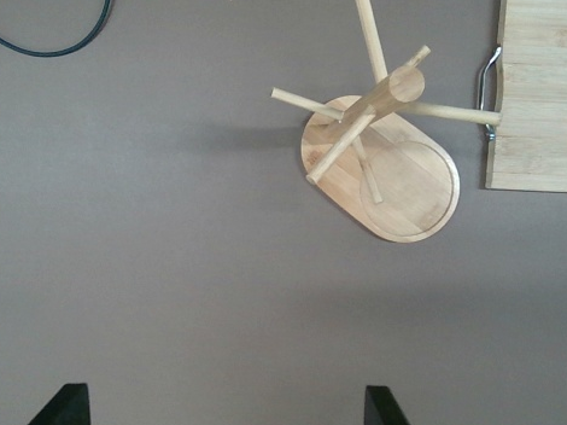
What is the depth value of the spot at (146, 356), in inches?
23.6

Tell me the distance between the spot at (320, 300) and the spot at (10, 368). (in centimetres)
42.2

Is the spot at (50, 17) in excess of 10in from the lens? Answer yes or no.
yes

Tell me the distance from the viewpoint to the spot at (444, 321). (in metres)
0.626

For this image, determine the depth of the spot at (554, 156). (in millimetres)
610

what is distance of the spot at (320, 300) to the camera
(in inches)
24.1

